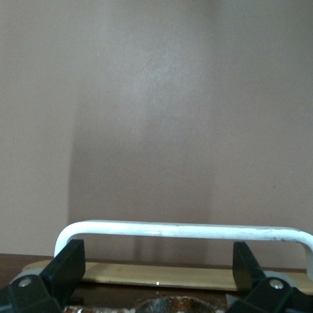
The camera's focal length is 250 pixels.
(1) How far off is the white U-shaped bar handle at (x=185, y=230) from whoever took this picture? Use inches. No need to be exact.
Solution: 6 inches
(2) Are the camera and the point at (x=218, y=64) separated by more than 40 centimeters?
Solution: no
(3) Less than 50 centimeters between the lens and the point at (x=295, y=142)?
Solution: yes
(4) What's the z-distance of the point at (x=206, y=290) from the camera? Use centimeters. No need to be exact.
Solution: 14 centimeters
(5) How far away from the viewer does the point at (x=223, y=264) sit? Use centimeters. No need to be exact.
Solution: 29 centimeters
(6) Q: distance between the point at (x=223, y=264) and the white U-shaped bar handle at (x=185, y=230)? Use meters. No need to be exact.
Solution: 0.17 meters
